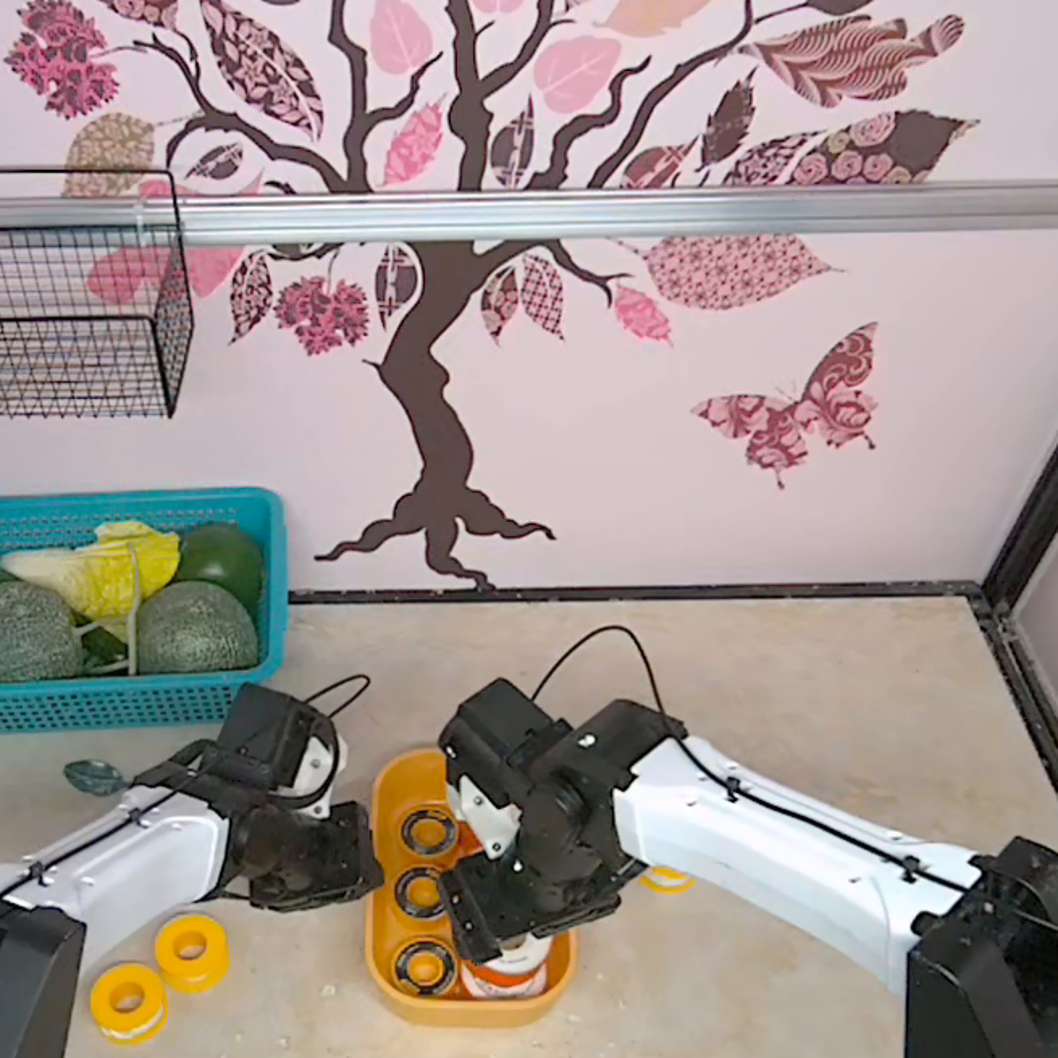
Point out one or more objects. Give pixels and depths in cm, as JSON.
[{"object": "yellow tape roll", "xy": [194, 953], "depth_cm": 95.9}, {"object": "dark green avocado", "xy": [225, 553], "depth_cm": 115.8}, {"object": "yellow tape roll", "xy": [128, 1005], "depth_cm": 93.3}, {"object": "yellow white cabbage toy", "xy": [104, 580], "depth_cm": 113.1}]
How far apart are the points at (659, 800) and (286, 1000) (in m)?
0.45
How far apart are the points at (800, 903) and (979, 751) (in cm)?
65.9
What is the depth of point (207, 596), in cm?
107.5
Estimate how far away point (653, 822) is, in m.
0.62
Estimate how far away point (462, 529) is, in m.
1.23
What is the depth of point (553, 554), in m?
1.24
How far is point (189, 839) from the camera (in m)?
0.66
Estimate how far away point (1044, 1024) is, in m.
0.52
